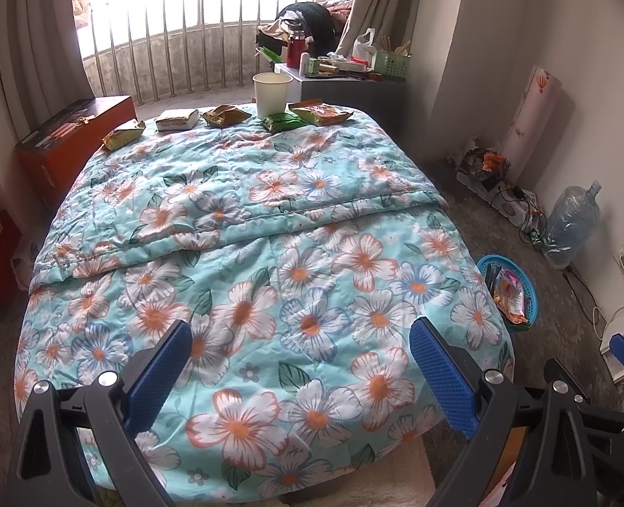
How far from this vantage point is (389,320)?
251 millimetres

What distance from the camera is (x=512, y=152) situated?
1.114 meters

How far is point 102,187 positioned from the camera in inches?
13.02

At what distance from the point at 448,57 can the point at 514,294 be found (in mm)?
1085

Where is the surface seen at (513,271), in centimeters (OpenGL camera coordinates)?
(62.7, -6.1, -68.3)

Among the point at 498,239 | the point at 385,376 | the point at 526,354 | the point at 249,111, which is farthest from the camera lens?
the point at 498,239

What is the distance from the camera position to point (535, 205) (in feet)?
3.648

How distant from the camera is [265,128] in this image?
0.455 m

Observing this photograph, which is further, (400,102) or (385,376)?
(400,102)

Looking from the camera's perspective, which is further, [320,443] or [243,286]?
[243,286]

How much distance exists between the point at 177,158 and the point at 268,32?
1553 millimetres

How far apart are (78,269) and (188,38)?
220.8cm

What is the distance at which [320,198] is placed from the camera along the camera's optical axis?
0.336 m

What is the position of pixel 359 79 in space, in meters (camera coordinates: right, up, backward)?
(0.219, 0.773, -1.029)

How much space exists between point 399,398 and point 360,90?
1.219 meters

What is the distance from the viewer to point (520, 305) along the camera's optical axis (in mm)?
606

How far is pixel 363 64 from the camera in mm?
1052

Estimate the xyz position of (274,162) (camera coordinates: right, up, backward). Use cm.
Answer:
(-5.4, 13.3, -38.5)

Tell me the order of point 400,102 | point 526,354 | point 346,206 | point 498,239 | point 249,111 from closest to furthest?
point 346,206, point 249,111, point 526,354, point 498,239, point 400,102

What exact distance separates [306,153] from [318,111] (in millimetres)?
150

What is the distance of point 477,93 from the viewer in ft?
3.716

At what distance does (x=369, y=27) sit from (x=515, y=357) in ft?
5.371

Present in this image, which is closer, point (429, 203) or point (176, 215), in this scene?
point (176, 215)
